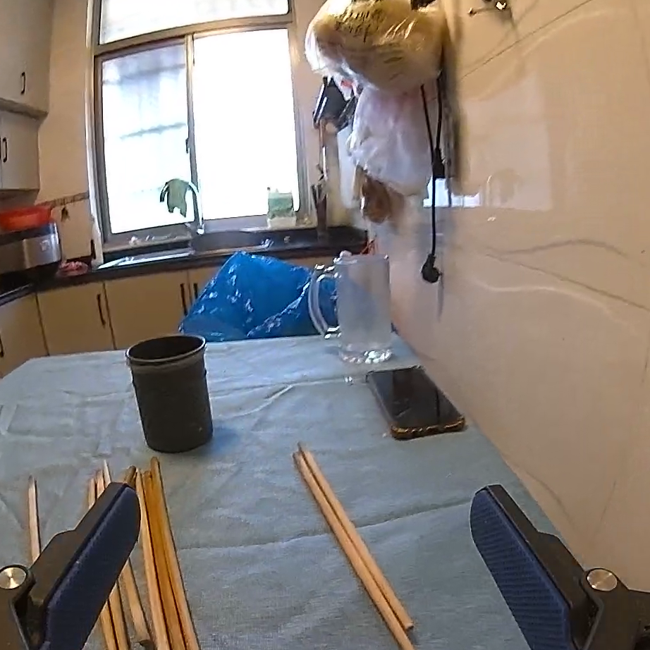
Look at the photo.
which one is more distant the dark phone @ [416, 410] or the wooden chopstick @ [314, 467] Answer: The dark phone.
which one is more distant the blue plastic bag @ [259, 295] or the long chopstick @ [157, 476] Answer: The blue plastic bag.
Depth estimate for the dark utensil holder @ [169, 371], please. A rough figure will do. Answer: 15 inches.
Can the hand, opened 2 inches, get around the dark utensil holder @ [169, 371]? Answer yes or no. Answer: No.
